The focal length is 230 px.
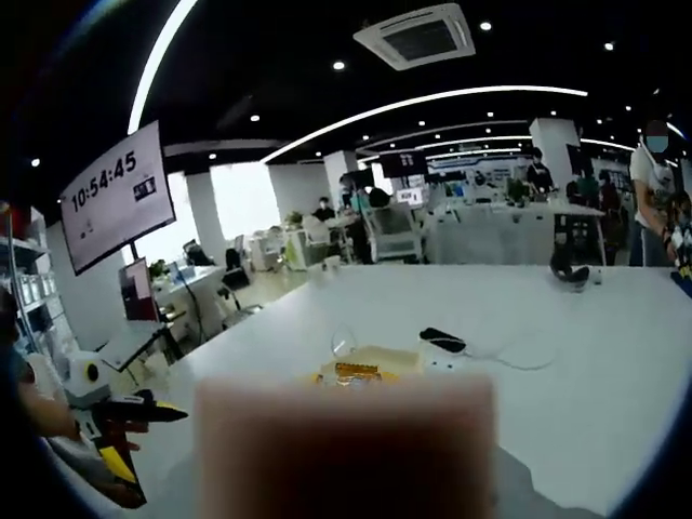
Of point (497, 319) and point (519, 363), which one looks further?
point (497, 319)

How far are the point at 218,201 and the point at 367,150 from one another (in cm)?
417.3

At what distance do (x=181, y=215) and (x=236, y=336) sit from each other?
4.534 metres

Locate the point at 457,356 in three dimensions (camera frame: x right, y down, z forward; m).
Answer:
(0.222, 0.182, 0.412)

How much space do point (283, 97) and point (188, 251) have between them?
3.309 metres

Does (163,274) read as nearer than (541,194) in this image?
Yes

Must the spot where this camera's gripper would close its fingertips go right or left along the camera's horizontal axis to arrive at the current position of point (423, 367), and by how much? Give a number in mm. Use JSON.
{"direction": "right", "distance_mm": 127}

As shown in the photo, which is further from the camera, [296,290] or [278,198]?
[278,198]

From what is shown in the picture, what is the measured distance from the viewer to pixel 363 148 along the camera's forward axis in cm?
578.7

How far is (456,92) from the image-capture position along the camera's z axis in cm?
244.9

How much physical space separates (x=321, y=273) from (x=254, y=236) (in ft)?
13.824

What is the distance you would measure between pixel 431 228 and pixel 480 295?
184.9cm

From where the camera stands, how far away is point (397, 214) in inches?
79.13

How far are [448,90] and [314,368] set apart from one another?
391.2 cm

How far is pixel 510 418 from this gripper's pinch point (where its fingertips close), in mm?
315

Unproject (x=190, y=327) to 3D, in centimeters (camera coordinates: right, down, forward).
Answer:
(-186.8, 68.6, 214.3)

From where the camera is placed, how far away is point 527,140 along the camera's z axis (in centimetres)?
401.4

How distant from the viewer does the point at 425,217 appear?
2473mm

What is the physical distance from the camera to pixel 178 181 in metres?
3.549

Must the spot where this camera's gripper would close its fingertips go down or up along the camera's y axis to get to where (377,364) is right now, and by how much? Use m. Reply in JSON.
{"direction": "down", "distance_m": 0.144}

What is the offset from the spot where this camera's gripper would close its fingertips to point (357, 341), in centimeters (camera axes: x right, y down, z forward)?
(0.6, 12.6, 42.5)

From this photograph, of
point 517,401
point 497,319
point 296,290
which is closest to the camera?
point 517,401

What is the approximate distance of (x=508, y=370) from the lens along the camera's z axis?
0.327m

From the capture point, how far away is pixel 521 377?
296 millimetres

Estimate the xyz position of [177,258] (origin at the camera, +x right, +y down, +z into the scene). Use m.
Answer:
(-3.498, -0.194, 3.677)

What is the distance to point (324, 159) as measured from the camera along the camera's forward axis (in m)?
5.997

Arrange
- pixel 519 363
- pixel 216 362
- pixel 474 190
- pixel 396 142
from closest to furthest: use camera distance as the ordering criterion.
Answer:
pixel 519 363
pixel 216 362
pixel 474 190
pixel 396 142
